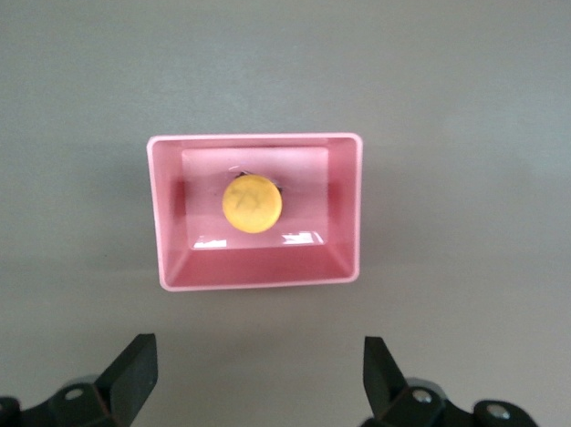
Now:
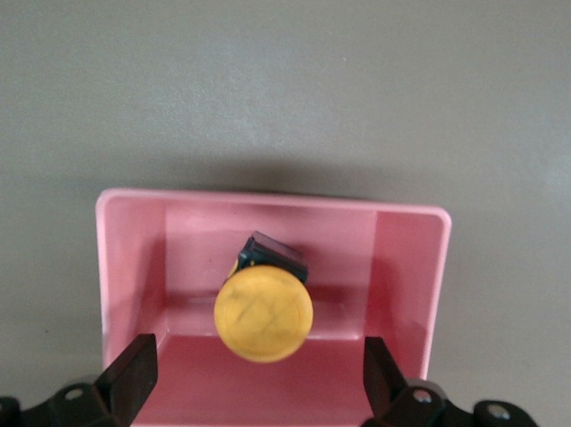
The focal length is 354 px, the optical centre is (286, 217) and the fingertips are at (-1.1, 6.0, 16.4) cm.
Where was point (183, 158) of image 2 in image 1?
[191, 124]
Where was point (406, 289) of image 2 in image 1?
[343, 197]
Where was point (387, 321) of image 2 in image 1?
[337, 227]
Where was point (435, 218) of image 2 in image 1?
[350, 139]
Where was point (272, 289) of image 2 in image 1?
[255, 186]
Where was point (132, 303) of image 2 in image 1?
[169, 218]
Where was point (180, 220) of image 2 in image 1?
[192, 167]
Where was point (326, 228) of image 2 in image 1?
[288, 163]
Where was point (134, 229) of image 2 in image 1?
[166, 167]
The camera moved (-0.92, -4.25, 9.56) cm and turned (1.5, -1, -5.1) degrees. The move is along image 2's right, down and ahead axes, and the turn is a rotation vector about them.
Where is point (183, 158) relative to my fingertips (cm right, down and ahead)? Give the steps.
Match in image 1: (191, 124)
Lens distortion: small
With the camera's turn undone = (191, 124) rotated by (-1.5, 1, 5.1) degrees = (206, 127)
Parallax in y = 127 - 158 = -31 px
Pixels from centre = 127 - 217 = -90 px
Depth = (focal length * move down - pixels from centre * move ahead) / parallax = (354 * (-4.25) - (-90) * 9.56) / (-31) = (-1504.5 - (-860.4)) / (-31) = -644.1 / (-31) = 20.8 cm
Right of the camera = (x - centre x) * depth / focal length = (183 - 286) * 20.8 / 354 = -6.1 cm
Down from the camera = (y - centre y) * depth / focal length = (158 - 217) * 20.8 / 354 = -3.5 cm
From the fingertips = (right, down, depth) - fingertips = (-6.1, -3.5, 20.8) - (-1.1, 6.0, 16.4) = (-5.0, -9.5, 4.4) cm
Between the fingers? no
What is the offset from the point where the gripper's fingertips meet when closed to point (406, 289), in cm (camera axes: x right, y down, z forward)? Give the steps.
Match in image 1: (343, 197)
Lens distortion: small
With the camera's turn undone = (343, 197) rotated by (-1.5, 1, 5.1) degrees = (350, 212)
Parallax in y = 212 - 289 = -77 px
Pixels from centre = 212 - 217 = -5 px
Depth = (focal length * move down - pixels from centre * move ahead) / parallax = (354 * (-4.25) - (-5) * 9.56) / (-77) = (-1504.5 - (-47.8)) / (-77) = -1456.7 / (-77) = 18.9 cm
Right of the camera = (x - centre x) * depth / focal length = (406 - 286) * 18.9 / 354 = 6.4 cm
Down from the camera = (y - centre y) * depth / focal length = (289 - 217) * 18.9 / 354 = 3.8 cm
From the fingertips = (right, down, depth) - fingertips = (6.4, 3.8, 18.9) - (-1.1, 6.0, 16.4) = (7.5, -2.2, 2.5) cm
Between the fingers? no
